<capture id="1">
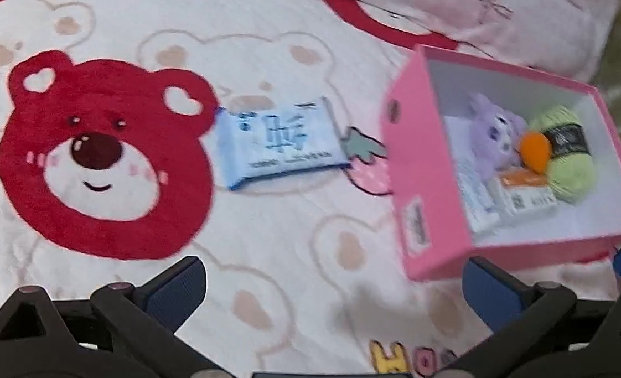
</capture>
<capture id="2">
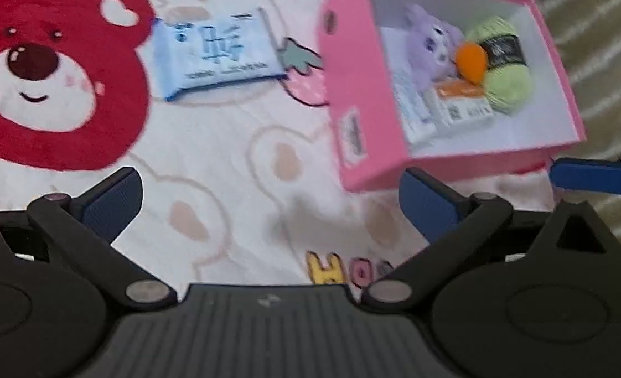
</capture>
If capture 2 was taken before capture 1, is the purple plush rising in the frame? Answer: no
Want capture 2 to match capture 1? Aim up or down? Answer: up
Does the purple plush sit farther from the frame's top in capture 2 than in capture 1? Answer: no
